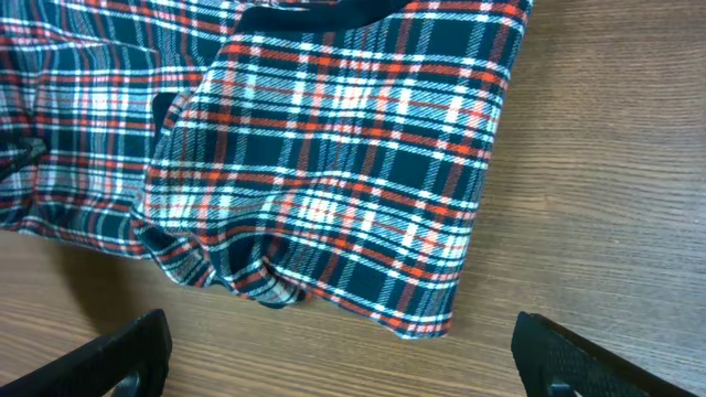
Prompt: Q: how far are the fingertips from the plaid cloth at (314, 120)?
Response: 15.7cm

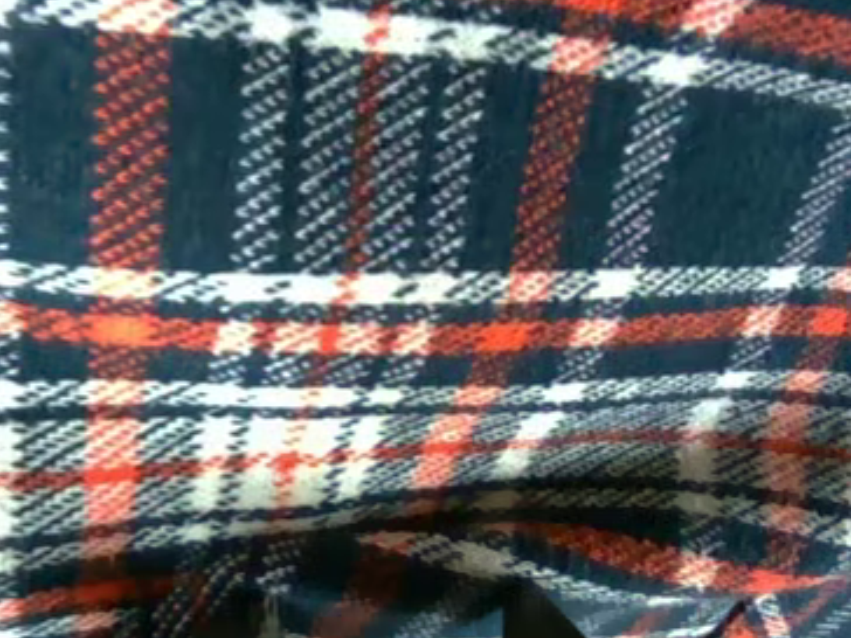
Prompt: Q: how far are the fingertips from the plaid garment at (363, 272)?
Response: 4.7cm

